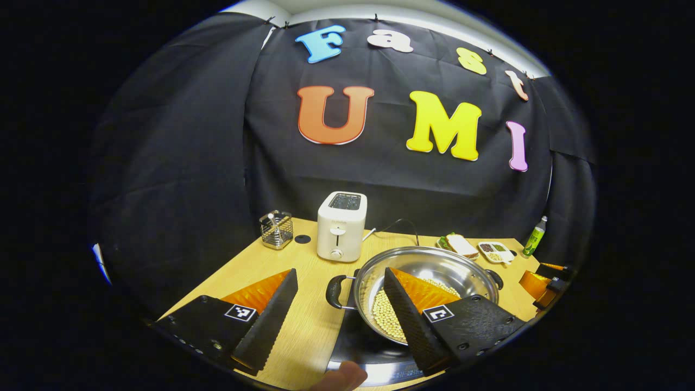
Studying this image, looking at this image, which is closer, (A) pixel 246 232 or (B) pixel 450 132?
(B) pixel 450 132

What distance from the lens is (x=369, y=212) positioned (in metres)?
0.733

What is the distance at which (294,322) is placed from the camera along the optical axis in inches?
9.05

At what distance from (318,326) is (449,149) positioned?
80.4 cm

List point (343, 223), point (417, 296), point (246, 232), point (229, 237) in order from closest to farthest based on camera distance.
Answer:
point (417, 296) < point (343, 223) < point (229, 237) < point (246, 232)

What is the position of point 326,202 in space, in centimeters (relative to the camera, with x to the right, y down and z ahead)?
(-5.5, 1.1, 47.6)

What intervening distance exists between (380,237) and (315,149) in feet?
1.524

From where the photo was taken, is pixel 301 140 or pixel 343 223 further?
pixel 301 140

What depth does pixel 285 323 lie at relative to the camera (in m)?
0.222

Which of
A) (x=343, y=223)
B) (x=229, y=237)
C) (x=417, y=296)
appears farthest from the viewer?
(x=229, y=237)

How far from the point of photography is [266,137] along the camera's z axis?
2.172 ft

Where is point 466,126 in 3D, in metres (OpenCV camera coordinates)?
(0.538, -0.368, 0.574)

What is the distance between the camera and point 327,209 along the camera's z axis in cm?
41.9

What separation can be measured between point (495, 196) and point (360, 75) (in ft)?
2.998

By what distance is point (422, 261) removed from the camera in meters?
0.309

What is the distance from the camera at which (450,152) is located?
24.57 inches

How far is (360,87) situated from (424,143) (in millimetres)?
376

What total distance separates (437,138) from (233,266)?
0.877 meters

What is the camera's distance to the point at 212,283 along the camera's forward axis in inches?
10.43

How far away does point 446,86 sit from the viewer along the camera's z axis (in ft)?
1.731

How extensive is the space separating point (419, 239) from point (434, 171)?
0.325 meters

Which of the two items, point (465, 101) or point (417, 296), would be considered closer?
point (417, 296)

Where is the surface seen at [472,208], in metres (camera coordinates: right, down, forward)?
(0.610, 0.056, 0.678)
